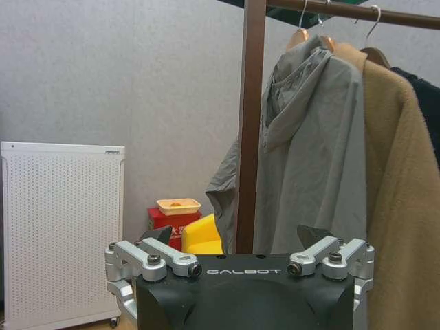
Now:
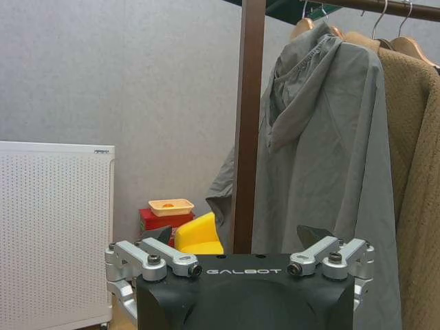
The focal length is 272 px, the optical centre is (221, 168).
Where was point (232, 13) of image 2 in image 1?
[238, 17]
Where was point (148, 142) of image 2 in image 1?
[157, 143]
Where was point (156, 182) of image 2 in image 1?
[164, 182]
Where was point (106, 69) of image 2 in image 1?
[117, 73]
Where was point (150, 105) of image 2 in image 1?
[159, 107]
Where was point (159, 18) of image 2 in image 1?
[167, 22]
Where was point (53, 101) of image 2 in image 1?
[66, 103]
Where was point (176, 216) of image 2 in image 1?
[183, 215]
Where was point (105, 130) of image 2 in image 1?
[115, 131]
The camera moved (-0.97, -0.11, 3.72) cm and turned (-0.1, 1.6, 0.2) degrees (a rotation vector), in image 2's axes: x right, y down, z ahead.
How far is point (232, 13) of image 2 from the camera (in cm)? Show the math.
Same point in image 1: (238, 17)
Lens distortion: small
Without the rotation = (238, 17) rotated by (0.1, -1.6, -0.2) degrees = (230, 17)
Disparity in y = 17 − 13 = 4 px, too small to triangulate
Depth ≈ 199.5 cm
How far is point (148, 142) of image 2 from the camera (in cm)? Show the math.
Same point in image 1: (157, 143)
Lens distortion: small
Without the rotation = (157, 143) rotated by (0.1, -1.6, -0.2) degrees = (149, 143)
Disparity in x = 149 − 148 = 1 px, too small to triangulate
Depth ≈ 185.1 cm
